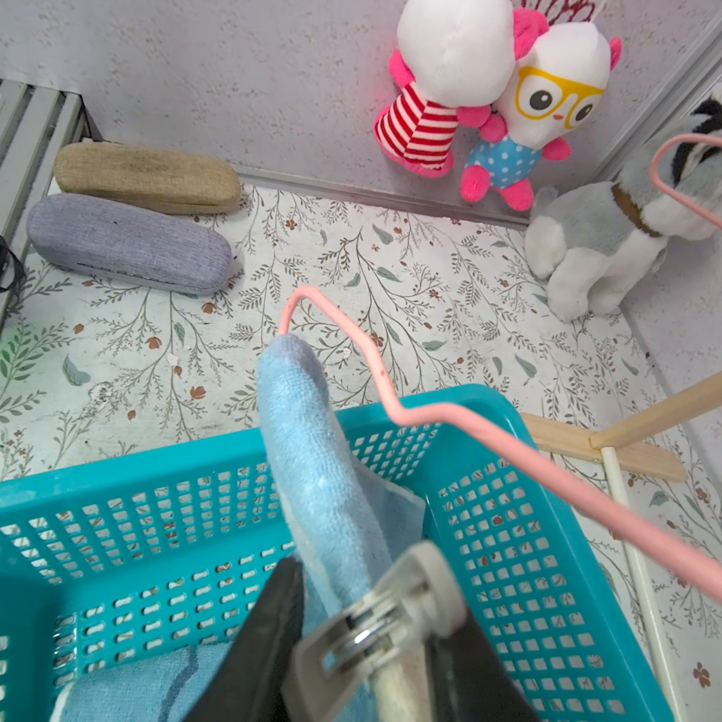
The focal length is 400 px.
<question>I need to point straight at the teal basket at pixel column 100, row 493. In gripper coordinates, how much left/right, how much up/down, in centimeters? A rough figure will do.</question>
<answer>It's 13 cm left and 5 cm down in the gripper's frame.</answer>
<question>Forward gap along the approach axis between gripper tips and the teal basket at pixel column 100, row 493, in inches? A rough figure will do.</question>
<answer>3 in or so.</answer>
